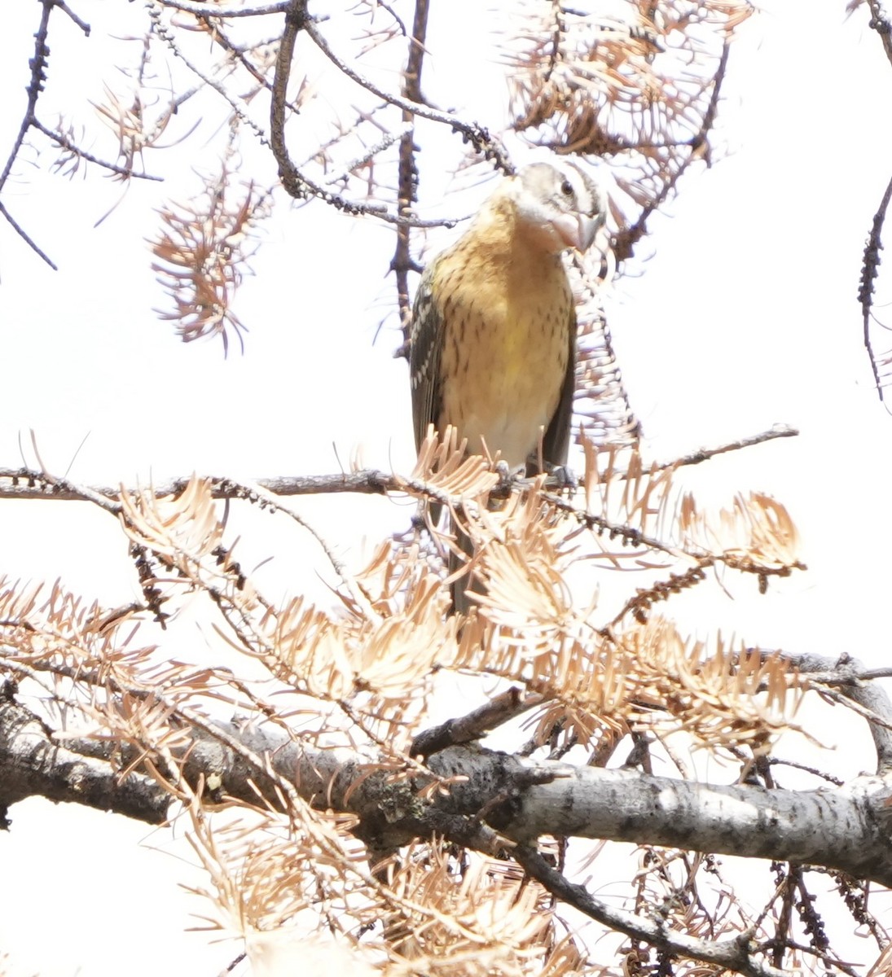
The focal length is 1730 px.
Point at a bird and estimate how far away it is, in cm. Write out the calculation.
Pixel: (507, 324)
Edges: (456, 610), (538, 164)
Size in pixels = √((538 - 456)² + (610 - 164)²) = 453 px
True size ≈ 17.0 cm
Distance = focal length × true size / size in pixels = 1730 × 17.0 / 453 = 64.9 cm
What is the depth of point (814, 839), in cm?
39.3
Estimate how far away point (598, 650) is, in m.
0.325
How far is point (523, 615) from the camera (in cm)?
32.0
